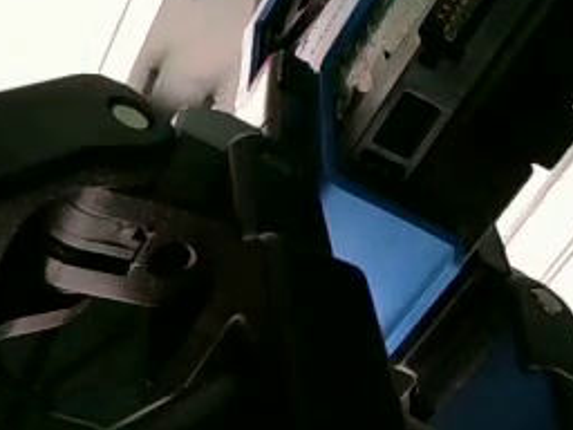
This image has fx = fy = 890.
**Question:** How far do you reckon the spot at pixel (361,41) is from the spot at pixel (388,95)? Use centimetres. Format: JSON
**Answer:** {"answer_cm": 2.3}

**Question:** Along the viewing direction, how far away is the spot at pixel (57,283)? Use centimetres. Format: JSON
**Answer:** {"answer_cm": 10.5}

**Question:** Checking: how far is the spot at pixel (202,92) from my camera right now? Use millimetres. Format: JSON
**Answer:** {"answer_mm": 489}

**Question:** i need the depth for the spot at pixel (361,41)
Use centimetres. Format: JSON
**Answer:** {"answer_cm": 15.0}

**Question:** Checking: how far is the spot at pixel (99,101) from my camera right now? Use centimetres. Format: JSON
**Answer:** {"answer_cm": 10.8}

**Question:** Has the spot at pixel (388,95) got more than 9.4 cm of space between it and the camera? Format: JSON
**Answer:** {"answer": true}

